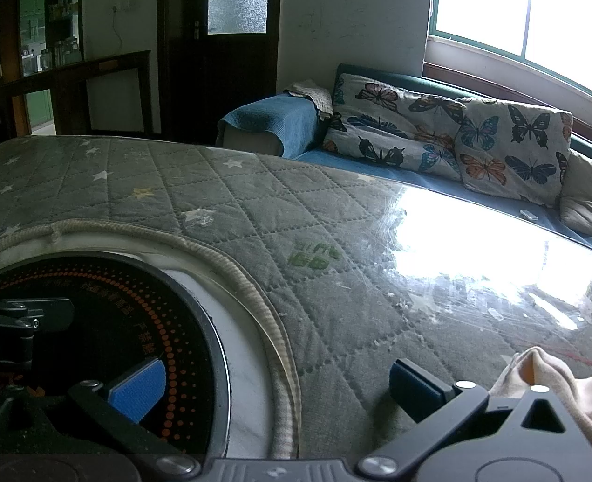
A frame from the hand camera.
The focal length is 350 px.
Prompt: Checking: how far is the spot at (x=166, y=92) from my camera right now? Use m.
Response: 2.094 meters.

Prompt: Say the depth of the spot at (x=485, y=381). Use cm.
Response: 15.2 centimeters.

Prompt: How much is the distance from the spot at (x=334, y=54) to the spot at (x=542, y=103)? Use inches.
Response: 51.6 inches.

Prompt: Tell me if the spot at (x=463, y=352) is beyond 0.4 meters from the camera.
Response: No.

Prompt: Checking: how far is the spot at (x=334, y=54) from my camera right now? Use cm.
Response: 164.4 centimeters.

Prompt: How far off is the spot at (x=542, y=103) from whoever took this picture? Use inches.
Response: 63.5 inches.

